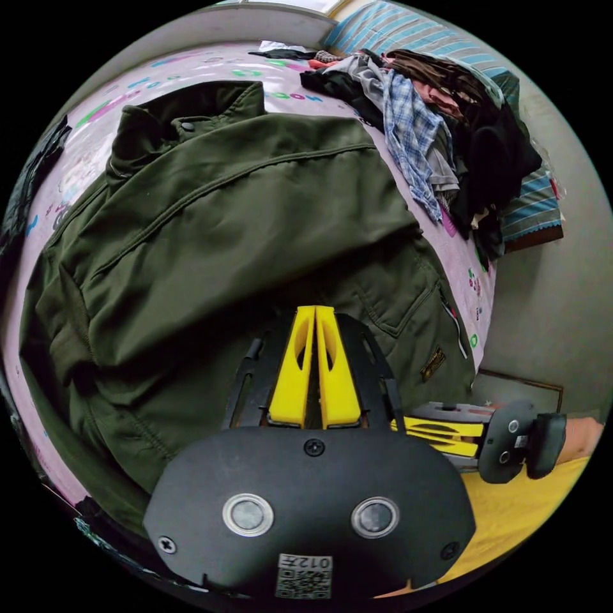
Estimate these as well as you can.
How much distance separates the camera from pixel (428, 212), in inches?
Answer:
approx. 12.6 in
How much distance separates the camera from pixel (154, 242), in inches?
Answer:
approx. 4.6 in
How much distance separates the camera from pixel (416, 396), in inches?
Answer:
approx. 8.7 in
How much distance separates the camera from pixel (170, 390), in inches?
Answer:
approx. 4.7 in
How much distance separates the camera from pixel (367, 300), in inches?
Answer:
approx. 7.3 in
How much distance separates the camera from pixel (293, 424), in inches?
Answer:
approx. 2.3 in
